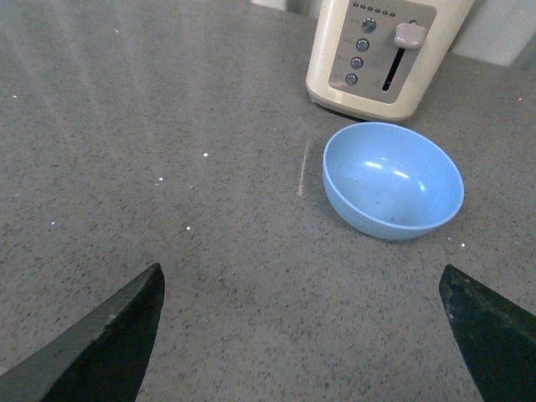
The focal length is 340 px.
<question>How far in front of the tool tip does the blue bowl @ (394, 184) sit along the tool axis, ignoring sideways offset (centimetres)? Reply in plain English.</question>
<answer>The approach-axis offset between the TCP and the blue bowl is 24.8 cm.</answer>
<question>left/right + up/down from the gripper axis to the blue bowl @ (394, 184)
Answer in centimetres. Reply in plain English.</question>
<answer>The alignment correction needed for the blue bowl @ (394, 184) in the end effector's frame is 12.9 cm right and 9.2 cm down.</answer>
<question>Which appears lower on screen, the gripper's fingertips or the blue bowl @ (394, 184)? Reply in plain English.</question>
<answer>In the photo, the gripper's fingertips appear lower than the blue bowl @ (394, 184).</answer>
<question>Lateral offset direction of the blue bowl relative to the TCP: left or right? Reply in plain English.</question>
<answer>From the hand's current position, the blue bowl is to the right.</answer>
